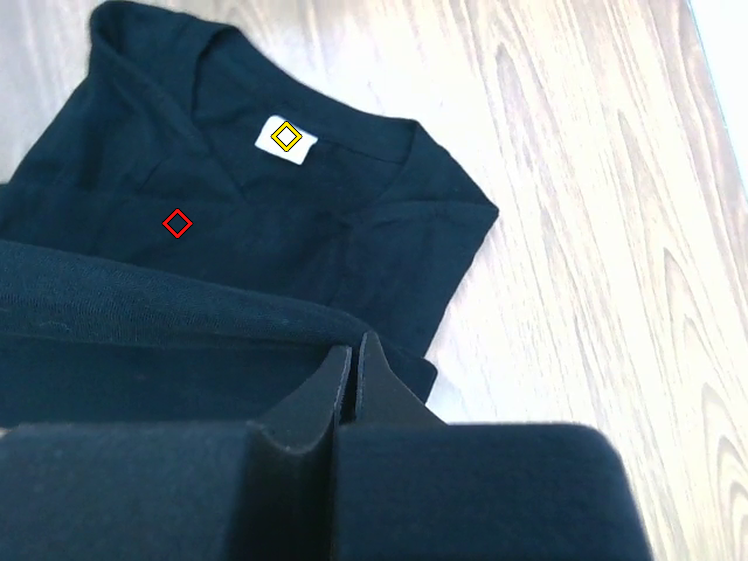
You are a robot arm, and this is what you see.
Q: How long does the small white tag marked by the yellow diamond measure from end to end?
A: 3.3 cm
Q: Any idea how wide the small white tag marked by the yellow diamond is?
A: 2.2 cm
